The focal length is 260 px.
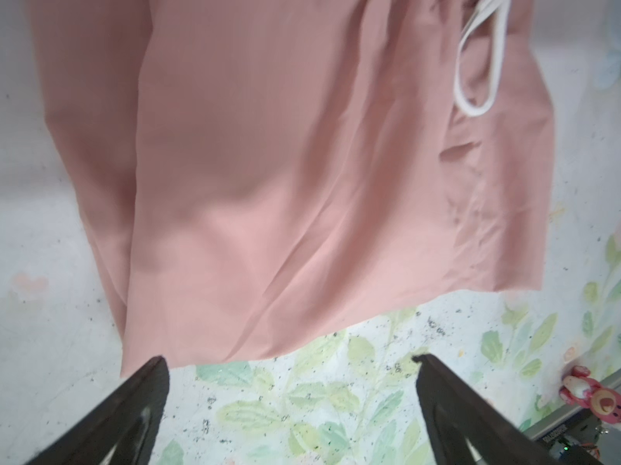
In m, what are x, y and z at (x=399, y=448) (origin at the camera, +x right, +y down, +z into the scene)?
(0.094, 0.215, 0.291)

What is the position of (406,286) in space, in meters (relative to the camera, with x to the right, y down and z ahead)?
(0.063, 0.033, 0.178)

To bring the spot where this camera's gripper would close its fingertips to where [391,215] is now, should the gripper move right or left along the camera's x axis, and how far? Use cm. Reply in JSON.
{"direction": "right", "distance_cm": 5.1}

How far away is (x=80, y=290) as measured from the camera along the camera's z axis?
149 millimetres

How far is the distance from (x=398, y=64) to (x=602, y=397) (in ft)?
1.547

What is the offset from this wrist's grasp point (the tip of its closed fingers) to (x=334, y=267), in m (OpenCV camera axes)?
(0.020, -0.028, 0.063)

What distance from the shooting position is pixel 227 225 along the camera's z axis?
5.21 inches

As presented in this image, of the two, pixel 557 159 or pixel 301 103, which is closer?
pixel 301 103

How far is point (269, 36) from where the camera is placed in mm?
115

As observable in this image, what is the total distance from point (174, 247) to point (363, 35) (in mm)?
130

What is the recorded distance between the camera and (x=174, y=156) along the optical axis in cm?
11.9

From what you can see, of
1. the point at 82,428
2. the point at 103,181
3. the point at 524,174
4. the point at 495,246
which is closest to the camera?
the point at 82,428

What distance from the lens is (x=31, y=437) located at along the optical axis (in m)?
0.157

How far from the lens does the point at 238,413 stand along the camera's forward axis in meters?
0.208

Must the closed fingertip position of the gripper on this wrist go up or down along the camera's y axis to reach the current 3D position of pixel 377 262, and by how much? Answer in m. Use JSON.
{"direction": "up", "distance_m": 0.032}

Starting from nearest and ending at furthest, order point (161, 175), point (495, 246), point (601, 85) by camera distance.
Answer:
1. point (161, 175)
2. point (495, 246)
3. point (601, 85)

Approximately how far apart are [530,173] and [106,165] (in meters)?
0.270

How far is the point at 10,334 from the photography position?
0.141 metres

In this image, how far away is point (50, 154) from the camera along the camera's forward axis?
0.129m

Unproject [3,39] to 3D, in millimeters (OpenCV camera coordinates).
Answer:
(-148, -87, 113)

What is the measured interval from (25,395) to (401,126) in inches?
10.38

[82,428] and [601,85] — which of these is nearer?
[82,428]

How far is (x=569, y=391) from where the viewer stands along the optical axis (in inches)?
14.85

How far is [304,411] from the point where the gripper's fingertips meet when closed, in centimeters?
16.8

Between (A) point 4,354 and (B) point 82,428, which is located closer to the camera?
(B) point 82,428

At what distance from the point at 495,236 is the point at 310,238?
148 millimetres

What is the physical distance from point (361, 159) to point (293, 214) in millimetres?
47
